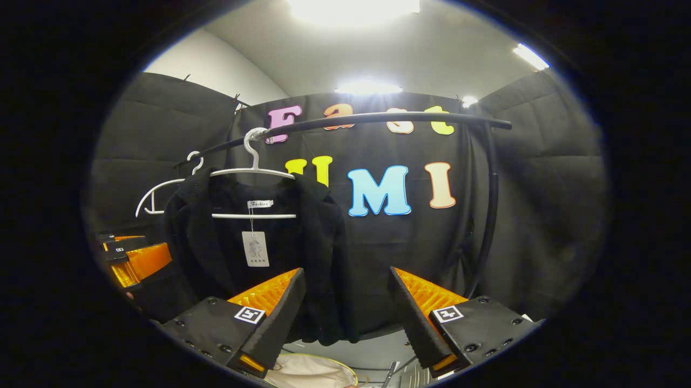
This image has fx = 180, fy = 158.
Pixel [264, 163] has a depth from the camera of 105.1 cm.
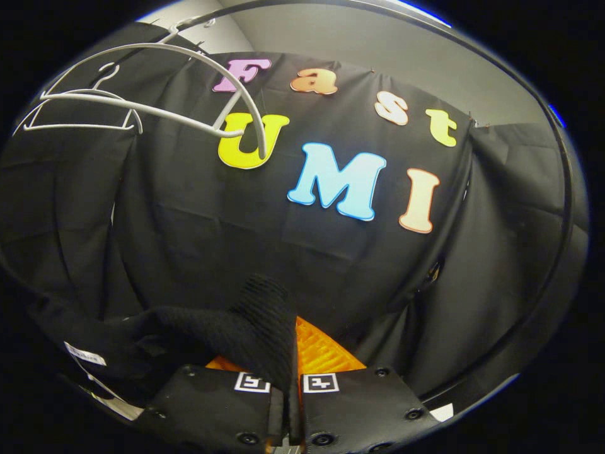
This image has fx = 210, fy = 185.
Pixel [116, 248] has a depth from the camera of 71.1 cm.
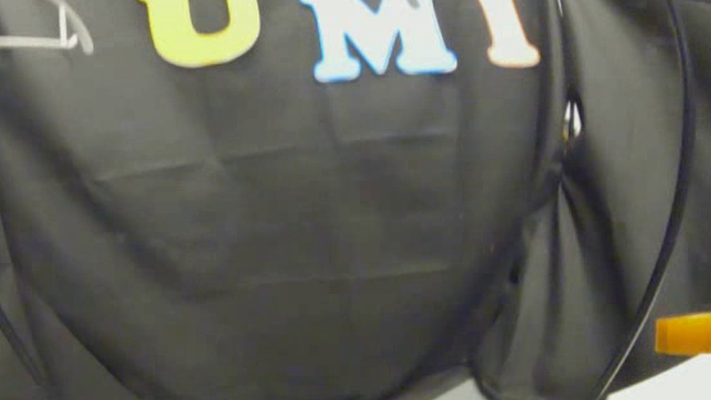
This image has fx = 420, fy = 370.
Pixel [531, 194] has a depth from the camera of 114.6 cm.
